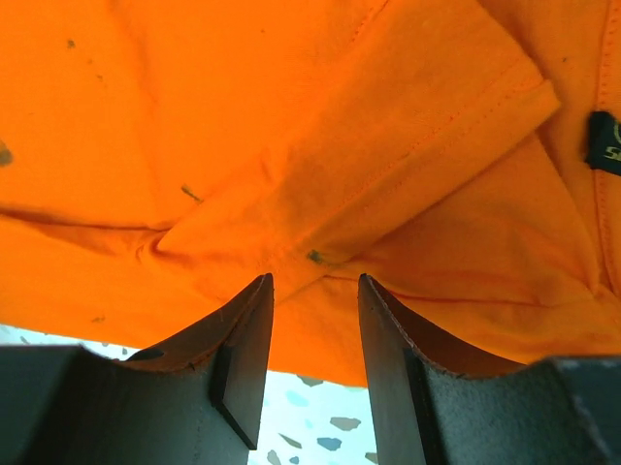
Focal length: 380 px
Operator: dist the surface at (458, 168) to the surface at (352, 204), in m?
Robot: 0.044 m.
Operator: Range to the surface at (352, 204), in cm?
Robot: 15.9 cm.
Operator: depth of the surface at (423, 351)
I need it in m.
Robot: 0.075 m.
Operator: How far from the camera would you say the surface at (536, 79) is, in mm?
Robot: 116 mm.
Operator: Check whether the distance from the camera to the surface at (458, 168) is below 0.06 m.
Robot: No.
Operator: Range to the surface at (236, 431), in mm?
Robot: 85 mm.
